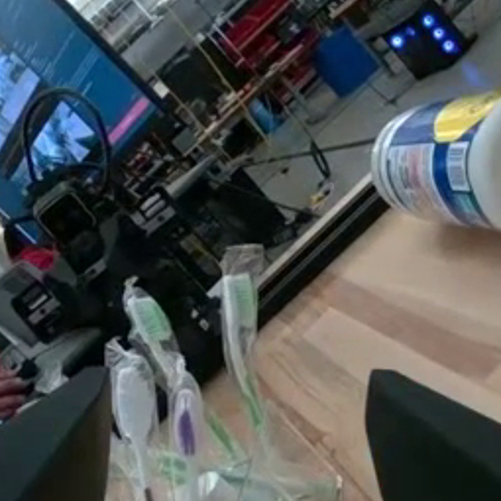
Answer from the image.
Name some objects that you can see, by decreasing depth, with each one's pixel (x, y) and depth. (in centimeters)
blue bin: [342, 61]; 577.6 cm
computer monitor: [203, 73]; 547.0 cm
black computer tower: [429, 42]; 478.2 cm

